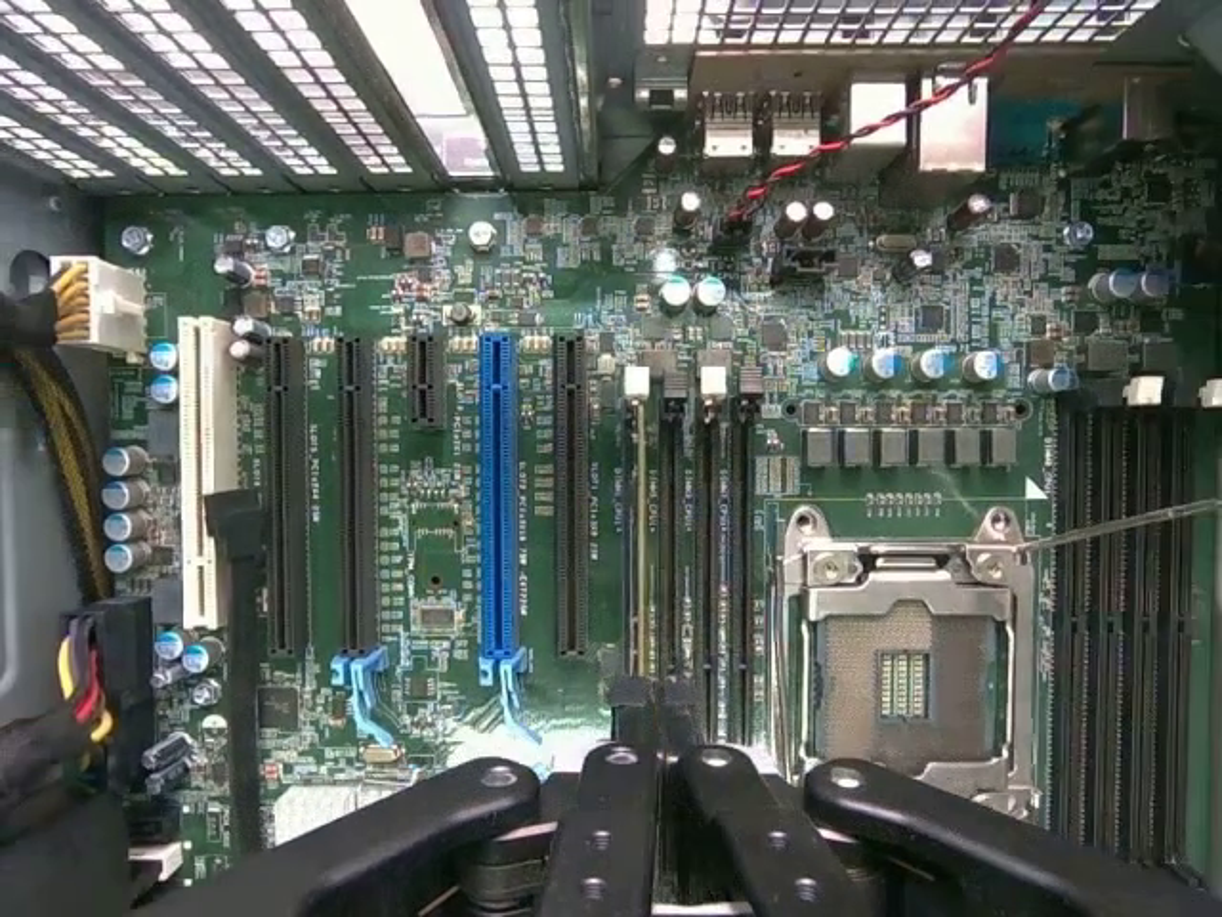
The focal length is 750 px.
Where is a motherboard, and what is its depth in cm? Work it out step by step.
Location: (562, 444)
Opposite edges: (118, 539), (1063, 483)
Size in the image = sqrt((1063 - 118)^2 + (539 - 483)^2) = 947 px
True size ≈ 27.2 cm
Depth = focal length * true size / size in the image = 750 * 27.2 / 947 = 21.5 cm
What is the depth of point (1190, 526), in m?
0.21
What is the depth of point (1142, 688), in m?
0.21
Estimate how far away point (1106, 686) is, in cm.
21.4
